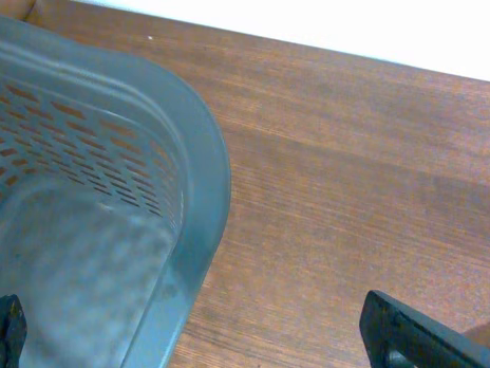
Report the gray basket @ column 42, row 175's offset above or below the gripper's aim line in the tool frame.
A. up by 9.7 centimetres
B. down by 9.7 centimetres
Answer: B
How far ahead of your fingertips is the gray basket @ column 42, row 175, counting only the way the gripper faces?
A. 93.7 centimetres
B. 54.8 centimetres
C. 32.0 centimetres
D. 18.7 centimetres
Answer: C
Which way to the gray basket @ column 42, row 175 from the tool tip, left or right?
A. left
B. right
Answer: A
